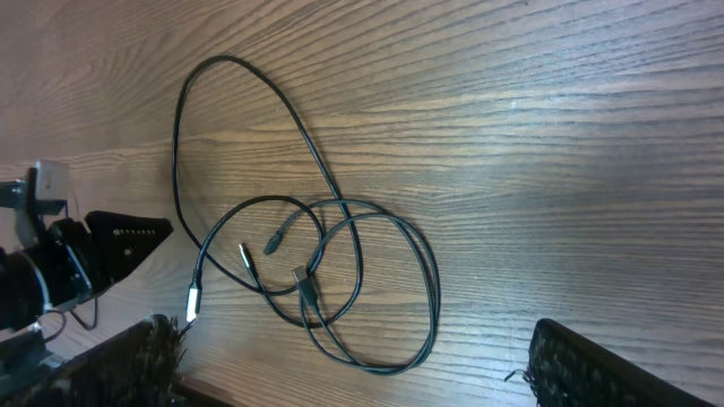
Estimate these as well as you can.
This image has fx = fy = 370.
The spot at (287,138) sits 35.8cm from the camera.
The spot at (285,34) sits 33.6cm from the camera.
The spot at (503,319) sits 28.6cm from the camera.
